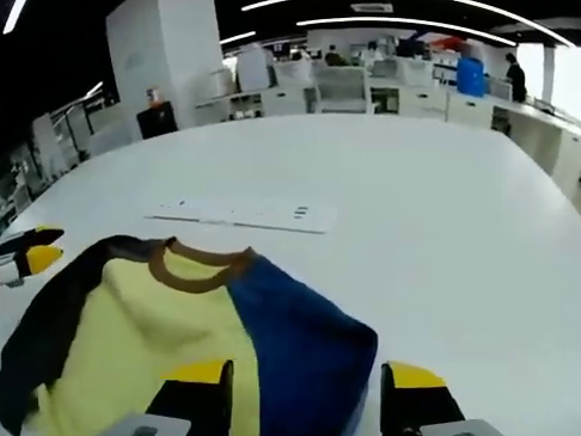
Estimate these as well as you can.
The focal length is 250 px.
- What's farther from the viewpoint: the spot at pixel (304, 286) or the spot at pixel (201, 102)?
1) the spot at pixel (304, 286) 2) the spot at pixel (201, 102)
- 2
- From the camera, how far is the spot at pixel (206, 37)?
1) 1.485 m 2) 2.313 m
- 2
- What's the distance to the spot at pixel (401, 102) from the camera position?
1) 1.684 m 2) 3.092 m
- 1
- Give me the depth of the spot at pixel (503, 247).
1) 0.210 m 2) 0.081 m 3) 0.338 m 4) 0.130 m
- 1
